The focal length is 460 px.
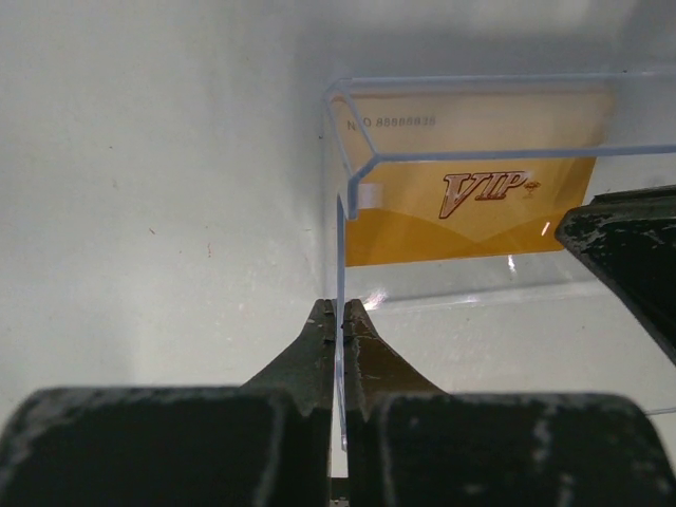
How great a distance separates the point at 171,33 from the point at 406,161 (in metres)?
0.072

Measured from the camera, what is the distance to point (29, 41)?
0.117 meters

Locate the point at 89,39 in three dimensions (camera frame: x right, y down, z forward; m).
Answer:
(-0.065, -0.056, 0.118)

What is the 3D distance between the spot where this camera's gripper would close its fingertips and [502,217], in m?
0.062

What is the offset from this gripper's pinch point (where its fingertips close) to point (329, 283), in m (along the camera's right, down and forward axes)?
(-0.005, -0.008, 0.026)

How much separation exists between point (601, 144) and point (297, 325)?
0.129 metres

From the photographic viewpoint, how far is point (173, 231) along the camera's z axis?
15.3 cm

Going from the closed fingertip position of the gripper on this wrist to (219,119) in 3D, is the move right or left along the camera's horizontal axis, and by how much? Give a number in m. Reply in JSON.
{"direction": "left", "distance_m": 0.037}

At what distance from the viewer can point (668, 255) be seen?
119mm

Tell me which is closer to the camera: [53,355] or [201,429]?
[201,429]

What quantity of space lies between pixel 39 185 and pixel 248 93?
70mm

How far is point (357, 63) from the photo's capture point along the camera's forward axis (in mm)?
131

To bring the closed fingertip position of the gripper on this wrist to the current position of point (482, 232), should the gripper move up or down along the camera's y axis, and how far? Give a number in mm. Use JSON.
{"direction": "up", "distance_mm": 26}

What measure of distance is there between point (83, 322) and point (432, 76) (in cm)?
14.9

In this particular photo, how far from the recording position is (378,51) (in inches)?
5.11

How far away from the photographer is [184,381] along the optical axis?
19.3 centimetres

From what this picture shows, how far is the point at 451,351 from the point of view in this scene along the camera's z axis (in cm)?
20.8

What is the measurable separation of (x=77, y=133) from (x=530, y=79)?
0.137 metres

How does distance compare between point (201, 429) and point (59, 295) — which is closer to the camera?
point (201, 429)

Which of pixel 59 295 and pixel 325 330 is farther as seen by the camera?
pixel 59 295

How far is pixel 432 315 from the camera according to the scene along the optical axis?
0.193 metres

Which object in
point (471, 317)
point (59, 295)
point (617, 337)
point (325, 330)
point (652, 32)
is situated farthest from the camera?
point (617, 337)

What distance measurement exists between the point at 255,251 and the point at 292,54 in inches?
2.65

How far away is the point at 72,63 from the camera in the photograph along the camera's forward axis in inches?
4.76

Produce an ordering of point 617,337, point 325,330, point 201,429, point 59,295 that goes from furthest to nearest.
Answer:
point 617,337, point 59,295, point 325,330, point 201,429

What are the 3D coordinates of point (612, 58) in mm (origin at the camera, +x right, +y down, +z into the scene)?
(86, -61, 140)

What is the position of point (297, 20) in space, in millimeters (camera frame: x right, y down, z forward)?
(-11, -63, 123)
